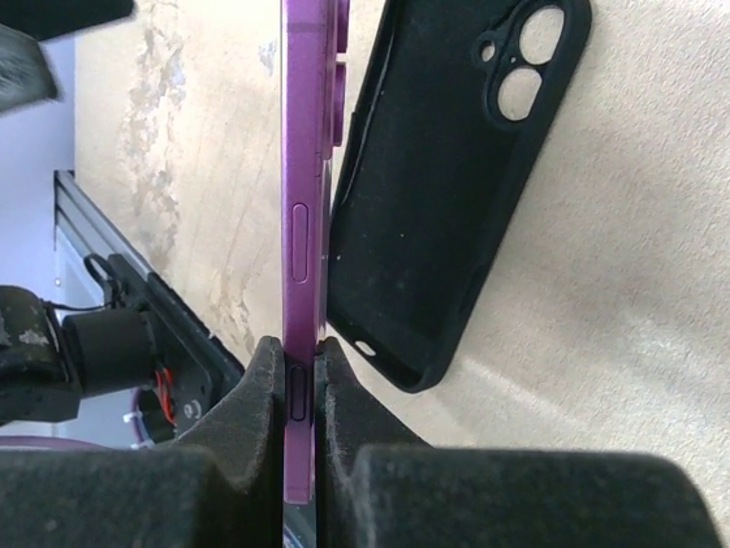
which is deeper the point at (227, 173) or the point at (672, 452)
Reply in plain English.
My answer is the point at (227, 173).
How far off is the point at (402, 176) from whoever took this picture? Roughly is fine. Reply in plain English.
Looks like 223mm.
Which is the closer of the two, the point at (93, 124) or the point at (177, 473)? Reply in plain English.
The point at (177, 473), it seems.
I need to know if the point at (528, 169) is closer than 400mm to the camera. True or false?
True.
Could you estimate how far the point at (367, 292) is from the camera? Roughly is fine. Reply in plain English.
246mm.
